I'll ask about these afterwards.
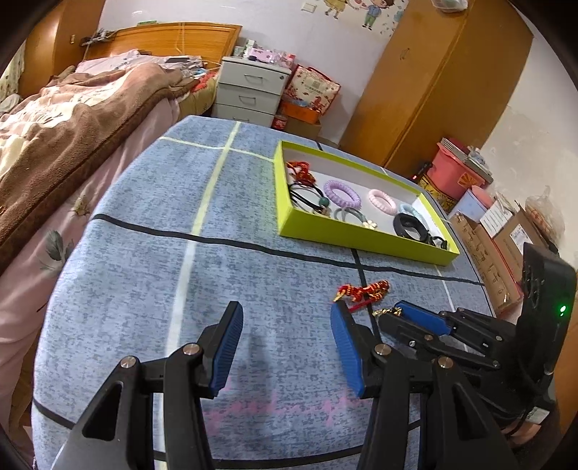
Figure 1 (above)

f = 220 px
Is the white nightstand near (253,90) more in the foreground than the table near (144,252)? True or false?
false
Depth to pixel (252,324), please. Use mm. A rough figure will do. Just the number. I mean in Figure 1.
144
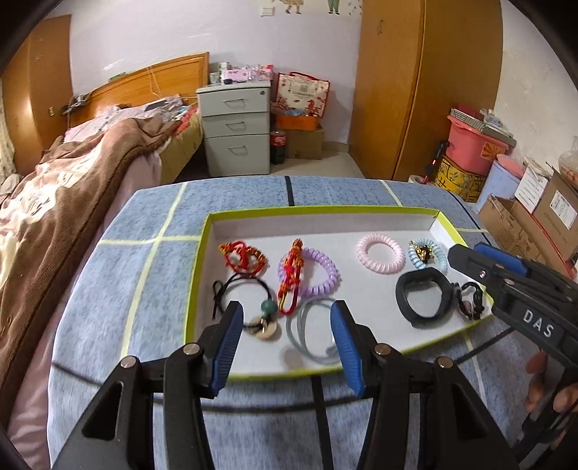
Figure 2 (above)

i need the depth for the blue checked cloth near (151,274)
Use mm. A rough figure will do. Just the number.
192
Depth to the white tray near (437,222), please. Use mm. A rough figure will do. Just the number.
238
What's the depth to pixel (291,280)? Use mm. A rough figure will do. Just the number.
171
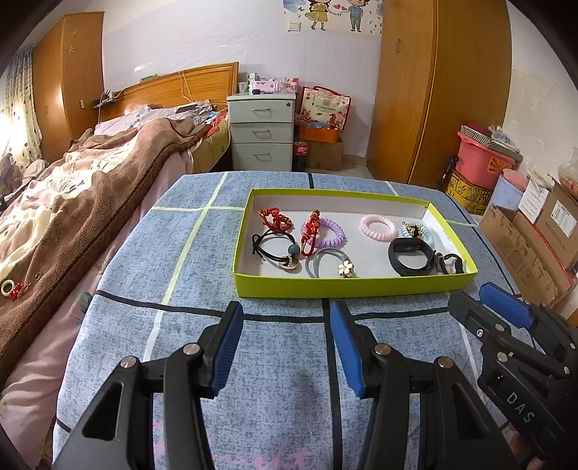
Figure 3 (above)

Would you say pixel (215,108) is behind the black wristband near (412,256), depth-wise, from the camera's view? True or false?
true
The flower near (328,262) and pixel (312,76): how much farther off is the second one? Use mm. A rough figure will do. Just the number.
1031
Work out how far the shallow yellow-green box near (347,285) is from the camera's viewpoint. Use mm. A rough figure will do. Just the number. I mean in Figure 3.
190
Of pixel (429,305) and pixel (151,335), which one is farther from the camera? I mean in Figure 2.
pixel (429,305)
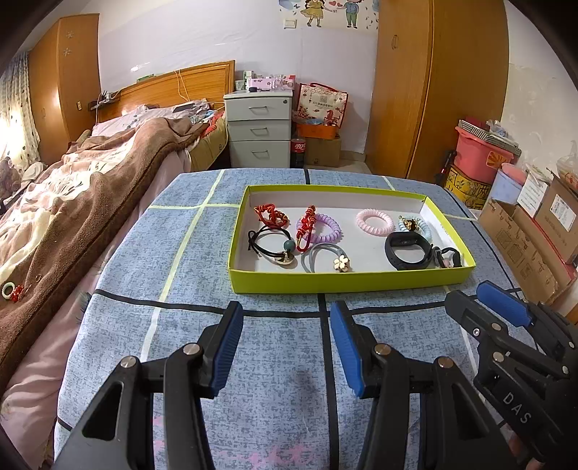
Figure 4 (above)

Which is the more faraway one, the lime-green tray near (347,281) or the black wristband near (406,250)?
black wristband
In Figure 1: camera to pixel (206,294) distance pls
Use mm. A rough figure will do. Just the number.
145
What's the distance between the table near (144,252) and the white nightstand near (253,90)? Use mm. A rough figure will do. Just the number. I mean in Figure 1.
1263
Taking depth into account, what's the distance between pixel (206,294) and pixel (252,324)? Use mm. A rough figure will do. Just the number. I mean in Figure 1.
38
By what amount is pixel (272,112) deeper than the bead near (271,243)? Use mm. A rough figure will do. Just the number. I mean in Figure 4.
840
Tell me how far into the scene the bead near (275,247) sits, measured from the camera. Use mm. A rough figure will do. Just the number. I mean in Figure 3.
253
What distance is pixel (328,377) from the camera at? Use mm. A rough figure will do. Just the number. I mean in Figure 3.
152
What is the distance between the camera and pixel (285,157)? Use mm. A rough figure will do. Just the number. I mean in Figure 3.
1311
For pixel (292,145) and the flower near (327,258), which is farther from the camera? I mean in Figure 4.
pixel (292,145)
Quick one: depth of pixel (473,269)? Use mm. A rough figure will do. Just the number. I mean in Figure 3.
198
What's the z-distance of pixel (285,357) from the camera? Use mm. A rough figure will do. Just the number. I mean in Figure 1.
136
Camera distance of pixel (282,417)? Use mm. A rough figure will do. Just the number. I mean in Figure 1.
107
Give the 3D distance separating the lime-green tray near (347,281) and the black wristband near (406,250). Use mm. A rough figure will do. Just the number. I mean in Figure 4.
115
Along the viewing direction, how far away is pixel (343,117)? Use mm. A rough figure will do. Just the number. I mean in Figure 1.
1556
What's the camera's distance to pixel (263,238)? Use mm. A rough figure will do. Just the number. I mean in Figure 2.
231
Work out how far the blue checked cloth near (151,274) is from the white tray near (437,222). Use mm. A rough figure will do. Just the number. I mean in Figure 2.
338
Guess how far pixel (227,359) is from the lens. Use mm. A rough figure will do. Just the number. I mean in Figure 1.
83
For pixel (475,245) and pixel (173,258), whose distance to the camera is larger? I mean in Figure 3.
pixel (475,245)
